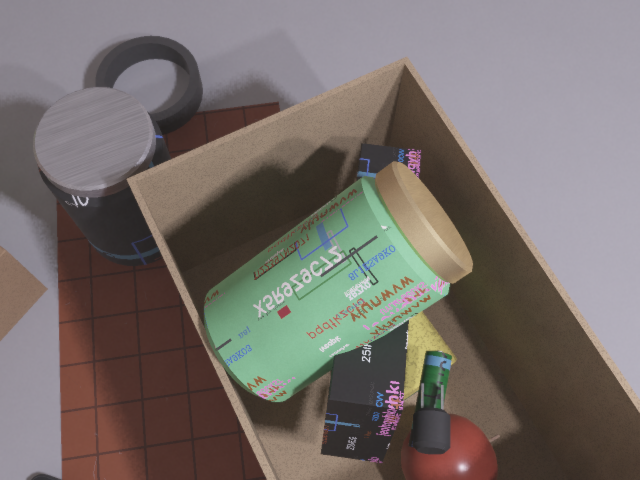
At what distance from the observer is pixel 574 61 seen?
2.263 feet

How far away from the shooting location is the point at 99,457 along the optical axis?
21.65 inches

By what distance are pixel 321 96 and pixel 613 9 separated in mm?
397

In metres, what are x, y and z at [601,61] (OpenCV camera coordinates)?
(0.267, -0.169, 0.690)

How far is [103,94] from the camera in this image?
505mm

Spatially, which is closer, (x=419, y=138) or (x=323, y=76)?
(x=419, y=138)

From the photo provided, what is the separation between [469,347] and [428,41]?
30.0 centimetres

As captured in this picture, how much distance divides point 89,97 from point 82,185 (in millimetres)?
68

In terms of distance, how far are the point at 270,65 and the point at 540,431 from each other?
40.0 cm

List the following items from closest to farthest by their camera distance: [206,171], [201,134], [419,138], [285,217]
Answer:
[206,171]
[419,138]
[285,217]
[201,134]

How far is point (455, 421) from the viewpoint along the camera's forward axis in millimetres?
503

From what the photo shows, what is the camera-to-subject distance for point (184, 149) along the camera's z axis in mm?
651

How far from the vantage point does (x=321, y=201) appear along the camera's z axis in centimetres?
61.5

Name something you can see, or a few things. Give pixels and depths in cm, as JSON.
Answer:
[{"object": "jar", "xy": [334, 283], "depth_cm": 37.6}]

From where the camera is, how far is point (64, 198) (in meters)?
0.50

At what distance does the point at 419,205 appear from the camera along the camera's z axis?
14.62 inches

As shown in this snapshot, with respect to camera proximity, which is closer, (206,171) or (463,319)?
(206,171)

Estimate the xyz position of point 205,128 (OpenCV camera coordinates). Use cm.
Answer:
(-10.4, -10.1, 65.9)
